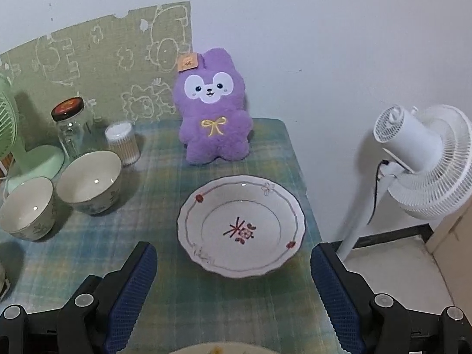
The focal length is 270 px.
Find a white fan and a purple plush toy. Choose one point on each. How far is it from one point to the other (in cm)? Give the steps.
White fan: pixel (433, 175), depth ≈ 46.4 cm
Purple plush toy: pixel (209, 92), depth ≈ 46.0 cm
Difference across the image ≈ 50.2 cm
Depth difference = 46.4 - 46.0 = 0.4 cm
Straight-line distance = sqrt(difference across the image^2 + depth difference^2) = sqrt(50.2^2 + 0.4^2) = 50.2 cm
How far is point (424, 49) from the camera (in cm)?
49.1
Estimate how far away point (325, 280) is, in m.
0.096
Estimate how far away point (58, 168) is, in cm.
51.3
